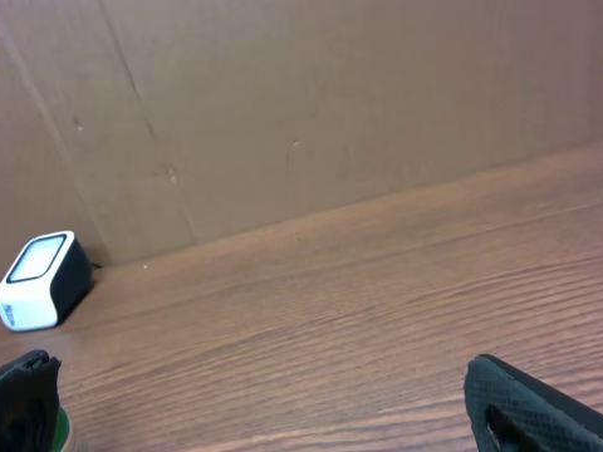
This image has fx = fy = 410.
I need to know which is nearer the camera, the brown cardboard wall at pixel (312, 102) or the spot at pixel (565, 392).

the spot at pixel (565, 392)

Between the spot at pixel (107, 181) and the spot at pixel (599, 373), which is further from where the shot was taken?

the spot at pixel (107, 181)

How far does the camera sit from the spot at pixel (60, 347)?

18.5 inches

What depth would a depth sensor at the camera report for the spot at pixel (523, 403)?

3.1 inches

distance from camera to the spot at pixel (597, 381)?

11.1 inches

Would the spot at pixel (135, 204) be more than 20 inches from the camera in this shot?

yes

